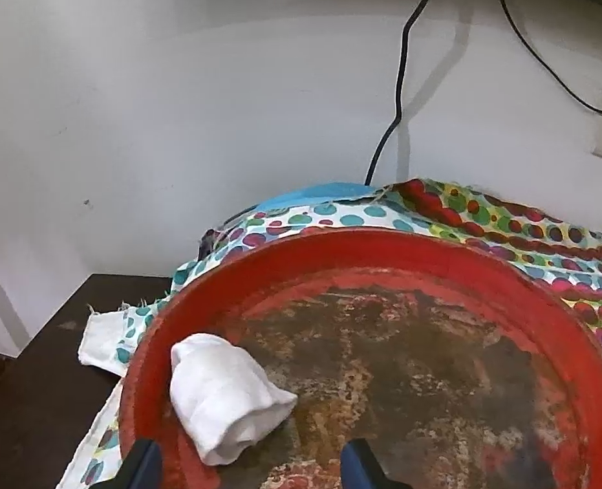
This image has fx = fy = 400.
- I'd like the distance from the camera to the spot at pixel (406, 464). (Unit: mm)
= 195
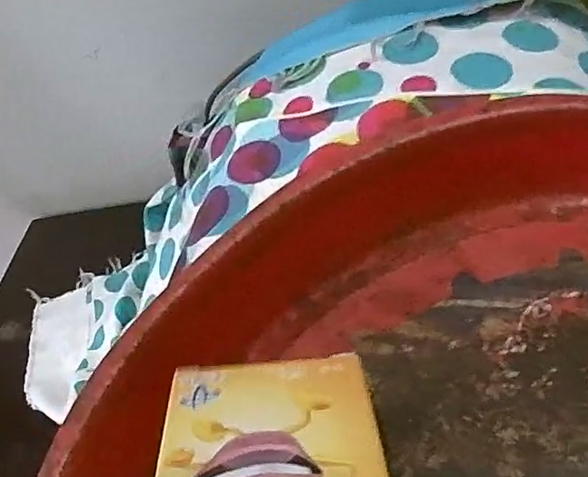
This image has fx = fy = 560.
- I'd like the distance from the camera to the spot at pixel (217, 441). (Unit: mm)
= 118
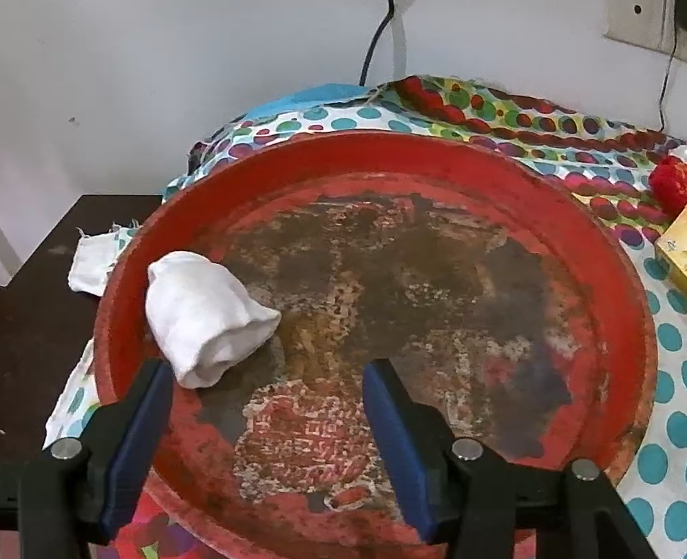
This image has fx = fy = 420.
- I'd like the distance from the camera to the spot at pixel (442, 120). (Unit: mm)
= 424
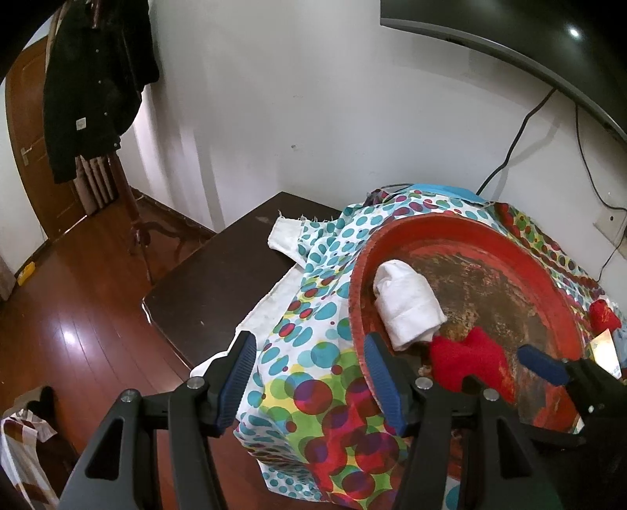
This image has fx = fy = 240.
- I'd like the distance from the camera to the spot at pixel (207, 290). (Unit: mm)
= 424
